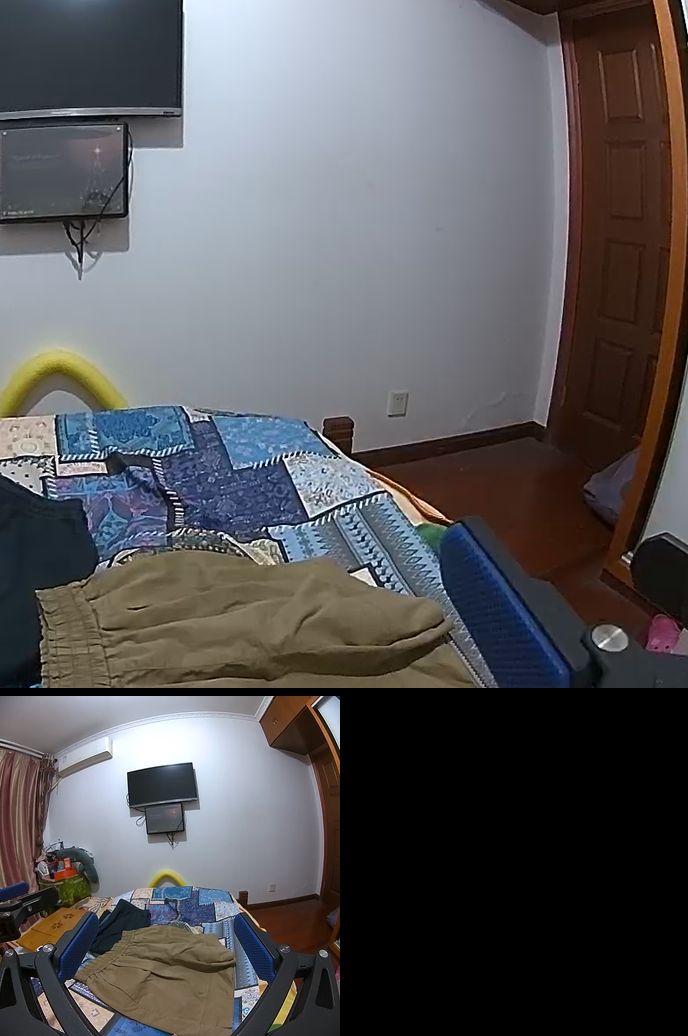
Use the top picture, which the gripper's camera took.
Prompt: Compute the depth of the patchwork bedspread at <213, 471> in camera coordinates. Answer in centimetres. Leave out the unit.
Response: 87.2

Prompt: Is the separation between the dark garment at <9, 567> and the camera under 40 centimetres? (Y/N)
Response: N.

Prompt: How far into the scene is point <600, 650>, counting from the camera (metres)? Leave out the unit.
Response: 0.071

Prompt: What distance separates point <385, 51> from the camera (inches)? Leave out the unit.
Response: 73.4

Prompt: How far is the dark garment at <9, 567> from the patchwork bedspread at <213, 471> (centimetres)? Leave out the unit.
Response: 39.7

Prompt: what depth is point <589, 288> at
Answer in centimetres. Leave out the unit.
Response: 229.2

